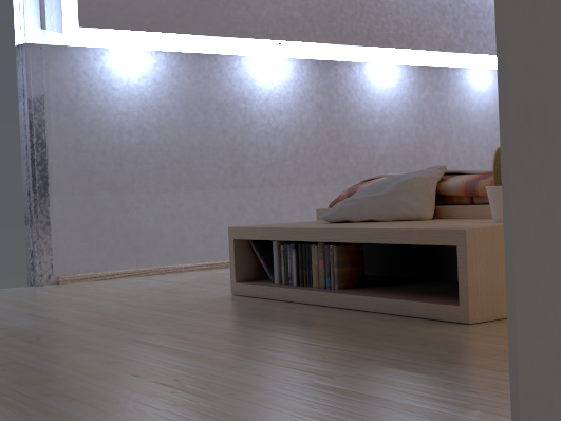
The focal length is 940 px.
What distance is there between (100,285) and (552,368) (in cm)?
412

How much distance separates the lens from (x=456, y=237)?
9.84ft

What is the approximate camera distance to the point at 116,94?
212 inches

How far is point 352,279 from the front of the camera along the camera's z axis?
12.2 ft

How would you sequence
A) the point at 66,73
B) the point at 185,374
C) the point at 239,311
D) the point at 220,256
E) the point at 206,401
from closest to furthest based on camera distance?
the point at 206,401, the point at 185,374, the point at 239,311, the point at 66,73, the point at 220,256

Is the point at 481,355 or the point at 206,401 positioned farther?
the point at 481,355

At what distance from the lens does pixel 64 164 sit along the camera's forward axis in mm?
5201

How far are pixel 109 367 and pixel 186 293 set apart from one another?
1837 mm

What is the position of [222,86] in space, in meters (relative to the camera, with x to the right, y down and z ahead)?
(-0.35, -0.76, 5.76)

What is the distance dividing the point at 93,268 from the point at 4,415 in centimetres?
329

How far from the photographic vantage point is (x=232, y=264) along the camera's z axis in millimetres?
4187

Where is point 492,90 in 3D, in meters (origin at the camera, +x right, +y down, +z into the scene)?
(1.61, -0.91, 7.05)

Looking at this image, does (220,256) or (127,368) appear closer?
(127,368)

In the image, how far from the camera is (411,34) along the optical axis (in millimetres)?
6312

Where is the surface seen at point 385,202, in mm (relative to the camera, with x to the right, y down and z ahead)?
(444, -34, 3957)

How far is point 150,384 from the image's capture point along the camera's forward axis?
7.47 ft

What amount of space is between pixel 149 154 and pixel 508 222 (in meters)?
4.55

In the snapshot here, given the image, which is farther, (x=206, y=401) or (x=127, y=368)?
(x=127, y=368)

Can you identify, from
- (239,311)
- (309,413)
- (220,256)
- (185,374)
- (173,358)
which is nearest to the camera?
(309,413)

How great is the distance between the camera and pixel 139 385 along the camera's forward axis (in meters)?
2.27

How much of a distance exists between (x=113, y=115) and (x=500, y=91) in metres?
4.48

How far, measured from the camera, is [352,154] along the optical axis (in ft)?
20.7

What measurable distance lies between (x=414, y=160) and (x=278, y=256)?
2.82 metres
